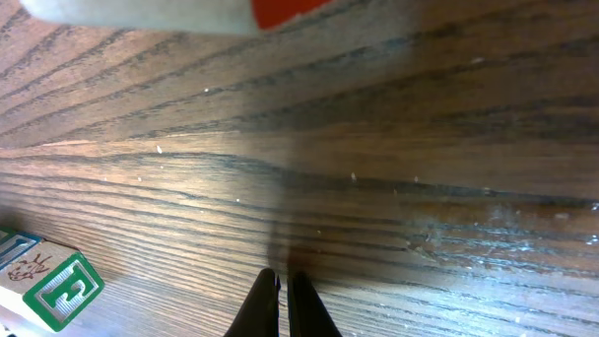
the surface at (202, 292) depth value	131 mm
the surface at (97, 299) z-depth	202 mm
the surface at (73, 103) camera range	94 mm
